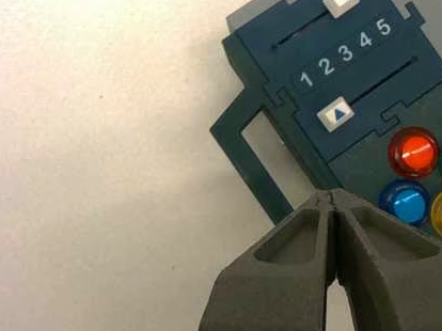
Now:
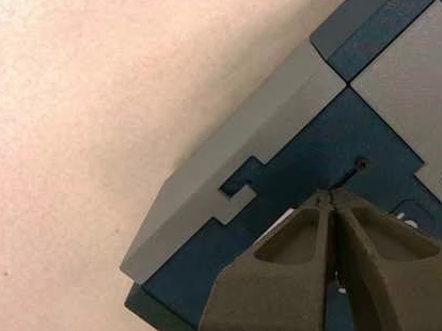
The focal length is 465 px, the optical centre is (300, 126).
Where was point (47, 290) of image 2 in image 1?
[124, 115]
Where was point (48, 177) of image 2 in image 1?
[155, 34]
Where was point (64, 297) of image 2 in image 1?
[134, 123]
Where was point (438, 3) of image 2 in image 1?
out of view
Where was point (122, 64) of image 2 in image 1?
out of view
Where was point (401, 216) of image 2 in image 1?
[382, 21]
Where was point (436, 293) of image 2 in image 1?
on the gripper
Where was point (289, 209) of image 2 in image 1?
[325, 2]
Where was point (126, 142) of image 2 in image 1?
[211, 22]
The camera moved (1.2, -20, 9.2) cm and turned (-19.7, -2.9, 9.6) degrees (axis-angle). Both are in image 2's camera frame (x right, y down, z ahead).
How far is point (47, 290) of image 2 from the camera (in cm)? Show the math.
Match in image 1: (124, 115)
Lens distortion: small
Without the rotation = (124, 115) rotated by (19.7, 2.9, -9.6) degrees = (128, -20)
Shift in y = -20 − 290 = -310 px
Pixels from centre = -20 − 126 = -146 px
Depth = (focal length × move down − pixels from centre × move ahead) ÷ shift = (465 × (-20) − (-146) × 9.2) ÷ (-310) = (-9300 − (-1343.2)) ÷ (-310) = -7956.8 ÷ (-310) = 25.7 cm
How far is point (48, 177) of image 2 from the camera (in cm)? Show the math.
Match in image 1: (155, 34)
Lens distortion: small
Without the rotation = (155, 34) rotated by (19.7, 2.9, -9.6) degrees = (134, -120)
Shift in y = -120 − 177 = -297 px
Pixels from centre = -120 − 126 = -246 px
Depth = (focal length × move down − pixels from centre × move ahead) ÷ shift = (465 × (-20) − (-246) × 9.2) ÷ (-297) = (-9300 − (-2263.2)) ÷ (-297) = -7036.8 ÷ (-297) = 23.7 cm
